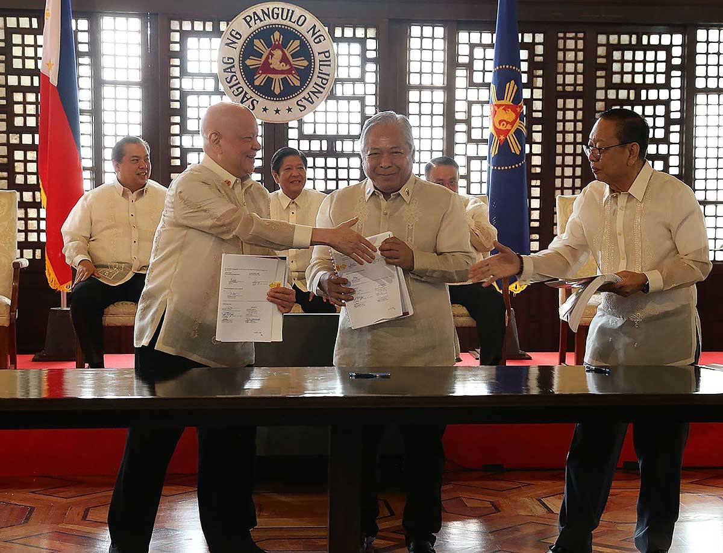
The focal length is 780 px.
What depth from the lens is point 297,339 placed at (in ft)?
10.2

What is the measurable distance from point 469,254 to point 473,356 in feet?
8.62

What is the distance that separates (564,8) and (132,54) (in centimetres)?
298

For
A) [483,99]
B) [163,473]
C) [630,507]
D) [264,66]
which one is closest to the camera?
[163,473]

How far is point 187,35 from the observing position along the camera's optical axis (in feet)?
17.2

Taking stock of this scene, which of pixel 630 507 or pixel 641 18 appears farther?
pixel 641 18

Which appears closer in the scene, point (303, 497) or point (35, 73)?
point (303, 497)

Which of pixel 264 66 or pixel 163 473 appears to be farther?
pixel 264 66

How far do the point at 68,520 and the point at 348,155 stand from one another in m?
3.39

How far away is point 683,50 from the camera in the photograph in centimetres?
550

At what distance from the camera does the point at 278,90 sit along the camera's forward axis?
15.4 feet

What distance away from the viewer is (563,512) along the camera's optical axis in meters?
2.23

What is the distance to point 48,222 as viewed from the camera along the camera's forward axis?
4.58m

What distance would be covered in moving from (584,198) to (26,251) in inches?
162

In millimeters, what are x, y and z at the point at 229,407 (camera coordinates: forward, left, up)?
(1558, 264, -262)

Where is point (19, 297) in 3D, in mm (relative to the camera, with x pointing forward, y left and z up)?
(5164, 2274, -140)

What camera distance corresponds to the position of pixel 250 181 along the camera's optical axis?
7.36 feet

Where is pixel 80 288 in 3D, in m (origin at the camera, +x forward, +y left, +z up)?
(4.00, 1.45, -0.06)

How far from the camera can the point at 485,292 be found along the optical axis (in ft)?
13.8

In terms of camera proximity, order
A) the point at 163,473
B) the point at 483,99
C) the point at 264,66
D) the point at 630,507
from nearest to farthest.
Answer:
the point at 163,473, the point at 630,507, the point at 264,66, the point at 483,99

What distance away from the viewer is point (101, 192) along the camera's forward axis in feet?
14.0

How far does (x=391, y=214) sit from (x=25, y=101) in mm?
3844

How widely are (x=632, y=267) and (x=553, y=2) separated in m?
3.69
